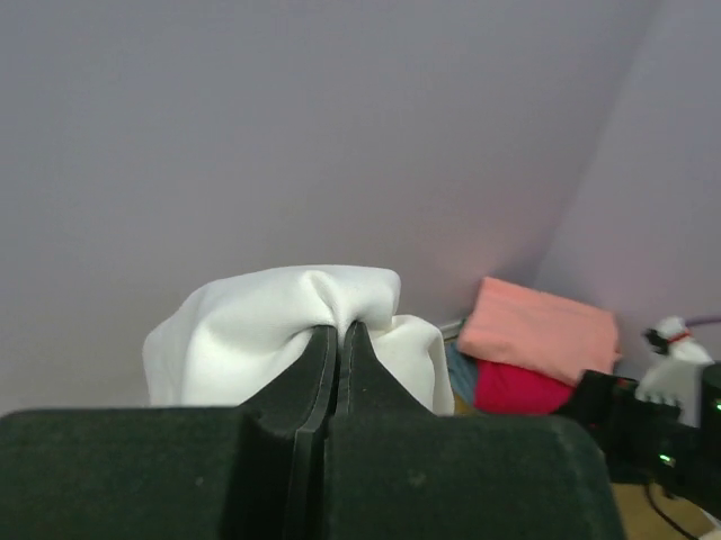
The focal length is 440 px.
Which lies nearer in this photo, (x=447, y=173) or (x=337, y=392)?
(x=337, y=392)

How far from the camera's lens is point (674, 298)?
0.68m

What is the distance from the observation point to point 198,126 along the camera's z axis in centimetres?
45.2

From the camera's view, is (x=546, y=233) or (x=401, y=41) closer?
(x=401, y=41)

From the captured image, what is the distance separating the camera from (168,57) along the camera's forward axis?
401mm

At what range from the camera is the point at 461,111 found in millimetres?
582

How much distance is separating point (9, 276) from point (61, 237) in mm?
71

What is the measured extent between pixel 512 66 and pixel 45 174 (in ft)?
1.81

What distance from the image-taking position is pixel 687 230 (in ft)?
2.10

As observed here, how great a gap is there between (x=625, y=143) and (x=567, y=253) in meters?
0.23

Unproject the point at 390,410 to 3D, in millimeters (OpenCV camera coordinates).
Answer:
(5, 23, 76)

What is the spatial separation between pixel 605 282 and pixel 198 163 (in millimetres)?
701

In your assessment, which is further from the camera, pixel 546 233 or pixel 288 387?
pixel 546 233

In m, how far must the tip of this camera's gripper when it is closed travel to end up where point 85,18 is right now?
0.38

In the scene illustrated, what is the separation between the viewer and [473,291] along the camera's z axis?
873mm

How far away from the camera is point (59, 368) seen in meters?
0.58

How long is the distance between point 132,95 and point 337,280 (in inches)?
14.80

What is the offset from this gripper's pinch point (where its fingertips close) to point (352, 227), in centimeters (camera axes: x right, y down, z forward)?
(-1.0, -8.7, 48.4)

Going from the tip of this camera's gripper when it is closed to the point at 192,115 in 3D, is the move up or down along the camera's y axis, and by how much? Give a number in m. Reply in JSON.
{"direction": "up", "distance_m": 0.180}

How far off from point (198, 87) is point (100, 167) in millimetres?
128

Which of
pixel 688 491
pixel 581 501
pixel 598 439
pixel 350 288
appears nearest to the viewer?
pixel 581 501

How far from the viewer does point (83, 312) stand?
1.770 feet

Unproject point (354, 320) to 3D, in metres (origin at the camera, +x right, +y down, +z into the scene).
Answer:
(-0.003, 0.014, 0.143)

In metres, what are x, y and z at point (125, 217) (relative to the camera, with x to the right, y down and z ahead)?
(-0.263, -0.064, 0.484)

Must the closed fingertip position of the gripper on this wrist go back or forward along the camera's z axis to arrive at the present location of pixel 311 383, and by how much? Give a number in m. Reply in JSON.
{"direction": "back", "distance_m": 0.059}

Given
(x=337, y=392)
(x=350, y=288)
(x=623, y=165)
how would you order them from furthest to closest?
(x=623, y=165), (x=350, y=288), (x=337, y=392)

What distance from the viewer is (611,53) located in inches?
24.68
